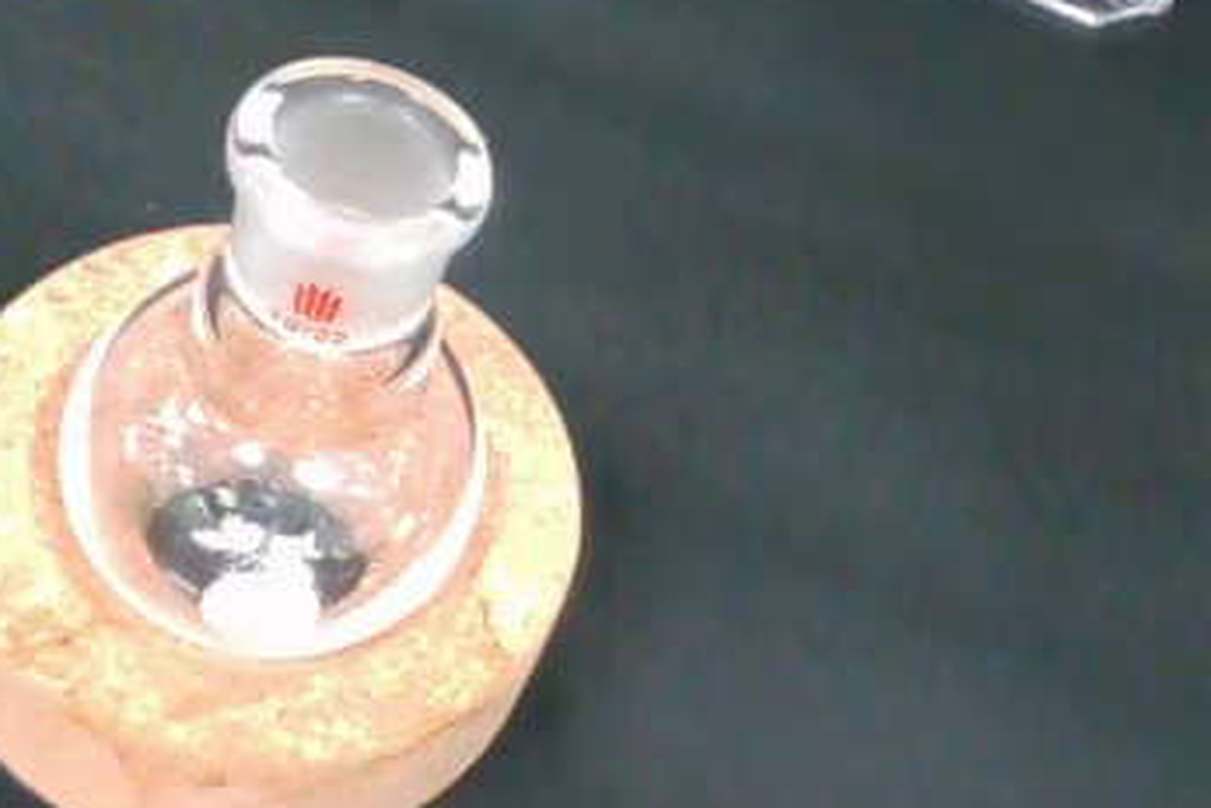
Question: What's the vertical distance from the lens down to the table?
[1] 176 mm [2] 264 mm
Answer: [2]

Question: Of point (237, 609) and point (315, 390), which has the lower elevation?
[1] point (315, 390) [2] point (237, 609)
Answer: [2]

